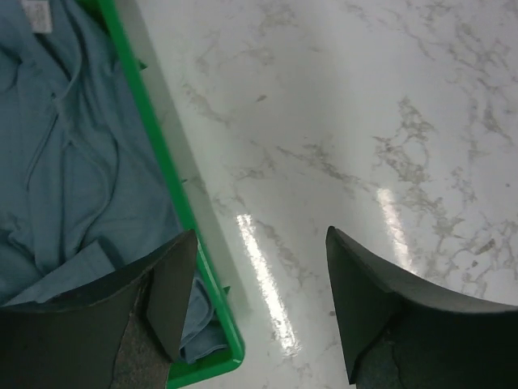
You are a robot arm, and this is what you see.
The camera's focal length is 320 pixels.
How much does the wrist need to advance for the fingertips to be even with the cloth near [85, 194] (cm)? 13.7 cm
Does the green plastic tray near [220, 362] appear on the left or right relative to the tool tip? Left
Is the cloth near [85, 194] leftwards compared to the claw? Yes
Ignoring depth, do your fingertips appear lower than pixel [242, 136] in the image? Yes
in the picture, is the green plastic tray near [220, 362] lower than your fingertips Yes
